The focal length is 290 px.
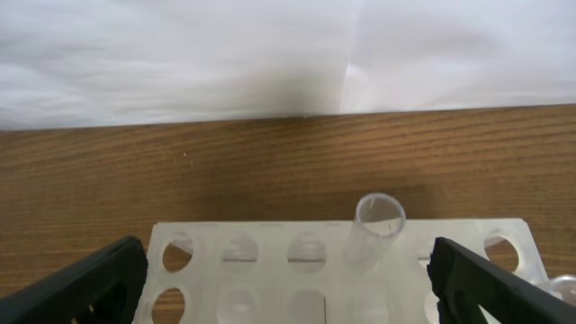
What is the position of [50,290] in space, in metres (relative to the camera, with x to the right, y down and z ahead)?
(-0.052, 0.027, 0.064)

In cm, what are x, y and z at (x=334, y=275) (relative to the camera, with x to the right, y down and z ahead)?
(2.1, 5.0, 13.1)

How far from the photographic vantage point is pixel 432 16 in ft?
0.64

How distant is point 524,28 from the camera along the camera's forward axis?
7.97 inches

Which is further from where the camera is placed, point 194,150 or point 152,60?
point 194,150

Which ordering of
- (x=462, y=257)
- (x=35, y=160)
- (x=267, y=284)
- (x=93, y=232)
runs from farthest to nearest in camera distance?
(x=35, y=160) → (x=93, y=232) → (x=267, y=284) → (x=462, y=257)

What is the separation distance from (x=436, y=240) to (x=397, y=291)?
4.8 cm

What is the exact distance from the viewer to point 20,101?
270 millimetres

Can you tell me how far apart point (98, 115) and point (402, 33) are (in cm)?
28.4

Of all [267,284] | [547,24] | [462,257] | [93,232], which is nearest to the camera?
[462,257]

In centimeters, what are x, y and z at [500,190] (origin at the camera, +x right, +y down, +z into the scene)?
(17.3, 2.1, 23.7)

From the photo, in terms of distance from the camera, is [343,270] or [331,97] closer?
[343,270]

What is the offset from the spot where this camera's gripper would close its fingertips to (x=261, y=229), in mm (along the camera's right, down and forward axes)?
(-13, 2, 45)

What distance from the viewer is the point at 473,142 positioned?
260mm

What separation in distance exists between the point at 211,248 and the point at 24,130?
30.1cm

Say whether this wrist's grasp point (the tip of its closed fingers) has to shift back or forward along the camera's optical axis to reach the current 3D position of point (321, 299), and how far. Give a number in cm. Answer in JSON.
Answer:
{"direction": "forward", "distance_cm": 3.1}

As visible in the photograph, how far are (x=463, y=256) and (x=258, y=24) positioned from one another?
18.4 centimetres

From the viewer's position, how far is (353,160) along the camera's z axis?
25.9cm

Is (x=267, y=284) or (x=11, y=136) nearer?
(x=267, y=284)

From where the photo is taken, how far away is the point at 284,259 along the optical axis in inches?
5.34

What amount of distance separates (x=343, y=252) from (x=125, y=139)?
25.2 cm

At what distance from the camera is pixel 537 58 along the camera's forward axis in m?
0.23

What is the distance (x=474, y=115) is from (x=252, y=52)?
0.21 m

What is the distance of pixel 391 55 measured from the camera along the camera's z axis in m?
0.22

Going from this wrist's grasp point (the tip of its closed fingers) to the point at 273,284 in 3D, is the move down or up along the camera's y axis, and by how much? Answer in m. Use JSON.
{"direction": "down", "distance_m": 0.025}

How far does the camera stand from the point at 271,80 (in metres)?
0.25

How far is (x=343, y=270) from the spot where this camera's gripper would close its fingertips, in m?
0.05
